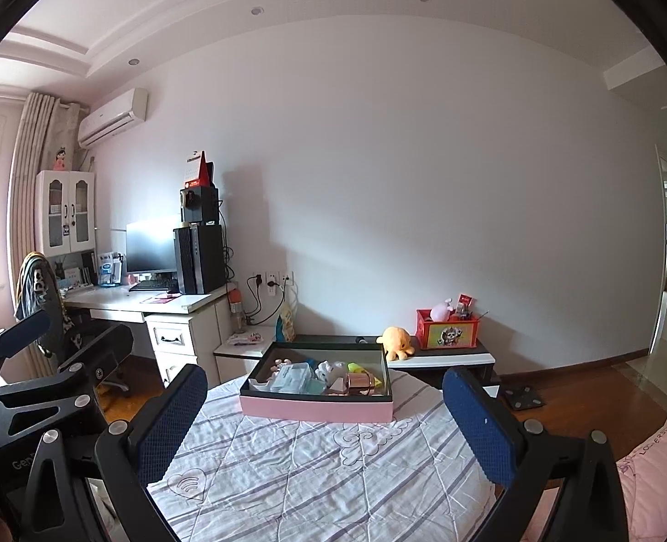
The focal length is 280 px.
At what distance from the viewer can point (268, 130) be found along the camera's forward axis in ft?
5.09

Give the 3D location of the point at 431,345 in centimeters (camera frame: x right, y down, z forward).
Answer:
(51.9, 38.9, 139.6)

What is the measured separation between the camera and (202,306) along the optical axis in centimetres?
132.0

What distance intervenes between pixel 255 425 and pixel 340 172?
1399 millimetres

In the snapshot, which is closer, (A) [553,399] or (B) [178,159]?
(A) [553,399]

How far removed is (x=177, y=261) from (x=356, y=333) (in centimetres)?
109.6

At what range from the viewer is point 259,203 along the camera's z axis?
1609 mm

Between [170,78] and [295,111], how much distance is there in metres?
1.17

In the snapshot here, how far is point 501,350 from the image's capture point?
1.56 meters

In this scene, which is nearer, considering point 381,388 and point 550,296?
point 381,388

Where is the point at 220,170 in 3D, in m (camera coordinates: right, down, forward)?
(-0.706, -0.645, 1.609)

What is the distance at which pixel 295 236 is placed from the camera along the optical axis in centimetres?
161.1

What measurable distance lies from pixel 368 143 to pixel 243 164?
2.487ft

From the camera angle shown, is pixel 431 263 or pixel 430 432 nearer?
pixel 430 432

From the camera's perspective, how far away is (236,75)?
1515 mm

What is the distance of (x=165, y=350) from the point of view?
47.80 inches

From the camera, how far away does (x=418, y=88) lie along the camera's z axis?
1.43 metres
